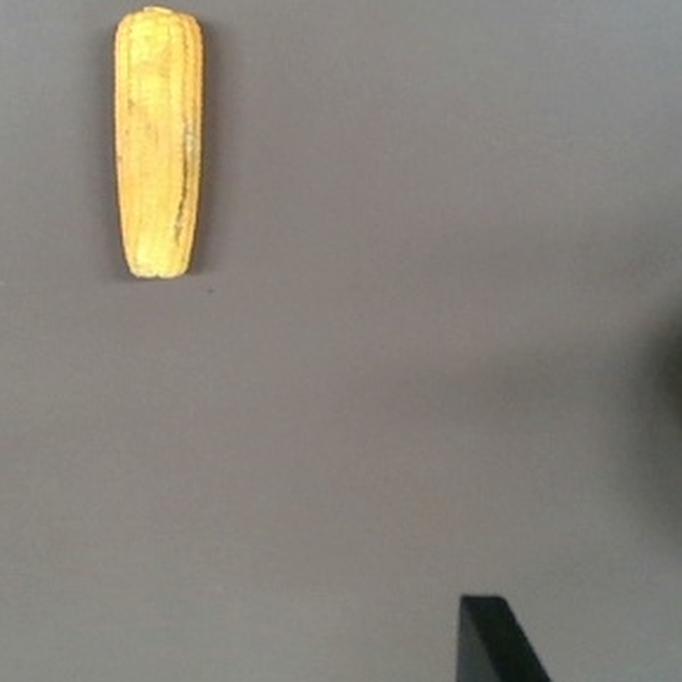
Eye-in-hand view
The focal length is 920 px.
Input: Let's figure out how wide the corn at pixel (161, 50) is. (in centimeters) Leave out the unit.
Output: 4.7
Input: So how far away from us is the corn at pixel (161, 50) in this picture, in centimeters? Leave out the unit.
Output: 50.4
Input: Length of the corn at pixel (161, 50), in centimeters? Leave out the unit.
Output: 15.3
